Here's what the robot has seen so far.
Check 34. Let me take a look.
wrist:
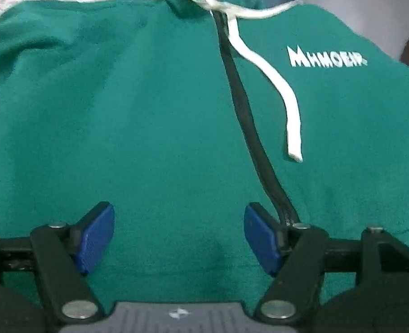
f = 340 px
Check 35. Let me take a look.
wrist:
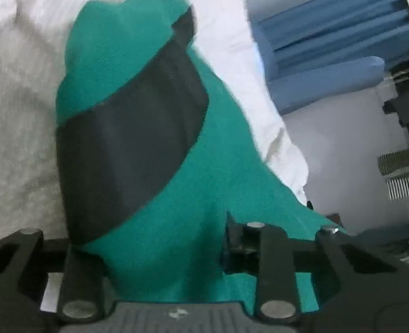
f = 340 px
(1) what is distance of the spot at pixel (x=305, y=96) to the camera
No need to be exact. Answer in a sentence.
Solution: Its depth is about 155 cm.
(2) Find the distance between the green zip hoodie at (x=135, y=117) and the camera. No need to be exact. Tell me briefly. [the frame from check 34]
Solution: Approximately 26 cm.
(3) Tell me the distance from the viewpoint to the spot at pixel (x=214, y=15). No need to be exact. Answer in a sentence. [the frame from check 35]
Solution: The depth is 57 cm.
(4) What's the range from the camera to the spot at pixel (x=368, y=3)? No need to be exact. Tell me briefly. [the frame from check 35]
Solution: Approximately 178 cm.
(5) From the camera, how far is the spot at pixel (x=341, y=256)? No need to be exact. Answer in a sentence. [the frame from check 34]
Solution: The spot at pixel (x=341, y=256) sits about 9 cm away.
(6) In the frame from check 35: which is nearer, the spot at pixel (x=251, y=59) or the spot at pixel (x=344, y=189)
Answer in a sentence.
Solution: The spot at pixel (x=251, y=59) is nearer.
